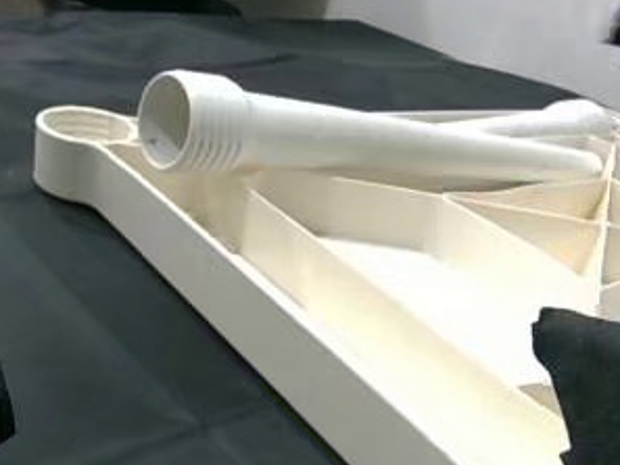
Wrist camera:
The depth at the surface at (433, 295) is 42.3 centimeters.
The depth at the surface at (299, 461) is 28.6 centimeters.
The depth at the surface at (328, 217) is 44.7 centimeters.
The depth at the surface at (36, 326) is 32.1 centimeters.
The depth at the surface at (614, 194) is 53.6 centimeters.
The depth at the surface at (550, 363) is 10.4 centimeters.
From the lens, the surface at (92, 322) is about 33.2 centimeters away.
The Euclidean distance from the surface at (36, 326) to the surface at (299, 461) measures 11.6 centimeters.
